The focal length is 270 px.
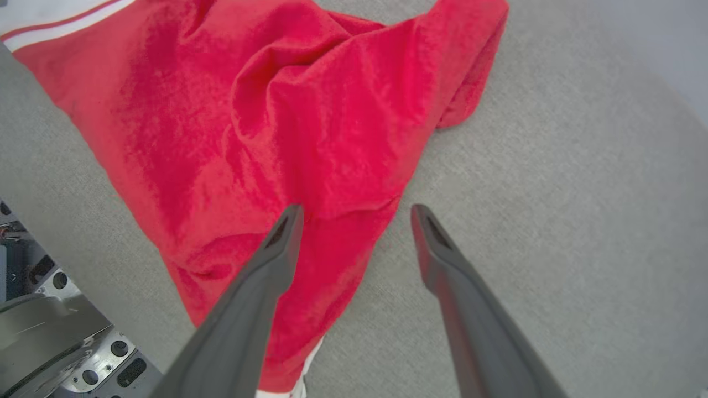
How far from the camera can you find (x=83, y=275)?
209mm

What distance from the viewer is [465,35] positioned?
6.23 inches

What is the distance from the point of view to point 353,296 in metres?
0.204

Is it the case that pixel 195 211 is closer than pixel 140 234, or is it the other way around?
pixel 195 211

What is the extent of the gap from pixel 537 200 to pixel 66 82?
360 millimetres

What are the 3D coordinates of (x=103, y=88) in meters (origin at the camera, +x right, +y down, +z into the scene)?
(-0.167, -0.072, 0.174)

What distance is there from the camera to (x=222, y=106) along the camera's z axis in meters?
0.189

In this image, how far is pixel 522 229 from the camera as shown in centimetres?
21.0

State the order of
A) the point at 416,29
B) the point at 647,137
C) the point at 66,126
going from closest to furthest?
the point at 416,29 → the point at 66,126 → the point at 647,137

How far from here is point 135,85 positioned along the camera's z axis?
0.178m

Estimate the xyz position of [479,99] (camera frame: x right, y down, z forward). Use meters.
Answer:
(0.095, -0.073, 0.201)

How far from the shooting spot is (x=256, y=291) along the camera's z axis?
74 mm

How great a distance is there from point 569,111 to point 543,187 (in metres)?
0.070

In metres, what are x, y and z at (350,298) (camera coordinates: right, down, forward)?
(-0.001, 0.073, 0.190)

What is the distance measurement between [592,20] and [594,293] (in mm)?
243

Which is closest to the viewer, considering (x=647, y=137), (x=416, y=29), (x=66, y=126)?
(x=416, y=29)

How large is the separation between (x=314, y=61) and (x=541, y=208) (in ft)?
0.669

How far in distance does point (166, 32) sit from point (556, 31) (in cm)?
31.2

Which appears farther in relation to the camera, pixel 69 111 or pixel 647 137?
pixel 647 137

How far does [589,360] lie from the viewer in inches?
8.40

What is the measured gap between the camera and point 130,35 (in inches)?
7.01

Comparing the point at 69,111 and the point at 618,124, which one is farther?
the point at 618,124

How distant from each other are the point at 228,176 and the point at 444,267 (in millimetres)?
155
